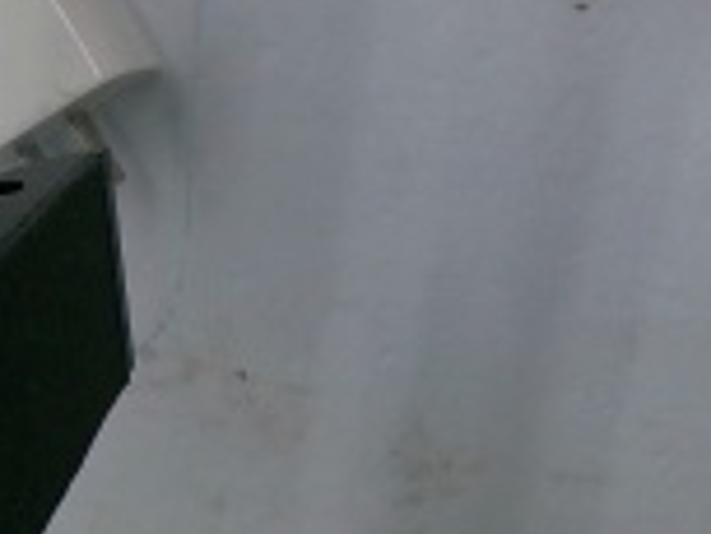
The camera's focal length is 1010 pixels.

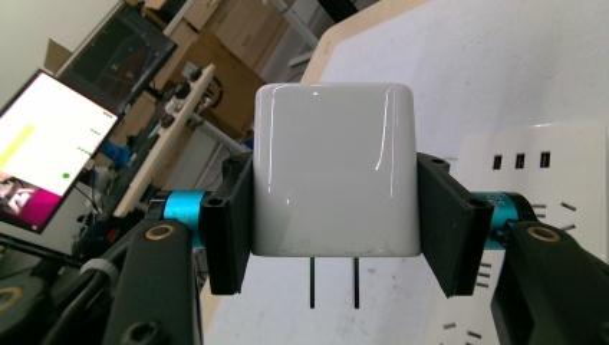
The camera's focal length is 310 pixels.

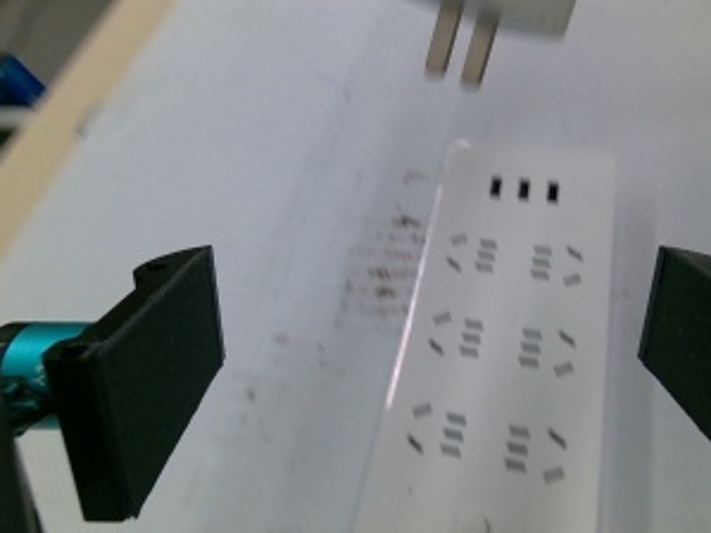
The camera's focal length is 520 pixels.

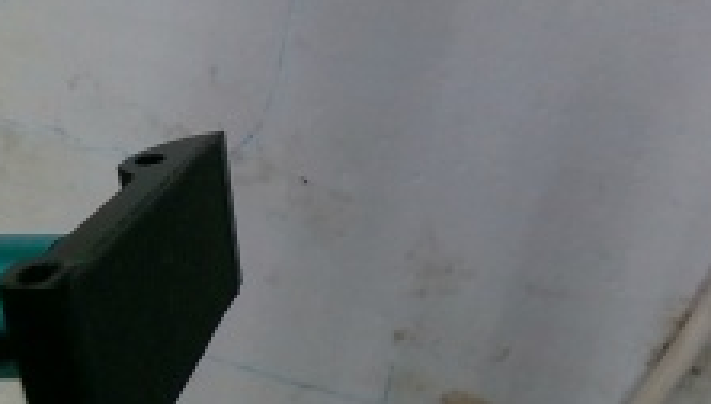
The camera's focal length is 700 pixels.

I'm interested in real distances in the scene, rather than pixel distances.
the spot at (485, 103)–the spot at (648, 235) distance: 57 mm.
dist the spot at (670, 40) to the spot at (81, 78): 168 mm.
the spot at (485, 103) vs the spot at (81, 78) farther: The spot at (81, 78).
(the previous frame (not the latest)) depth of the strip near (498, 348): 218 mm.
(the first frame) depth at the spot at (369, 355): 216 mm.
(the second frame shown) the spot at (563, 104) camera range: 241 mm.
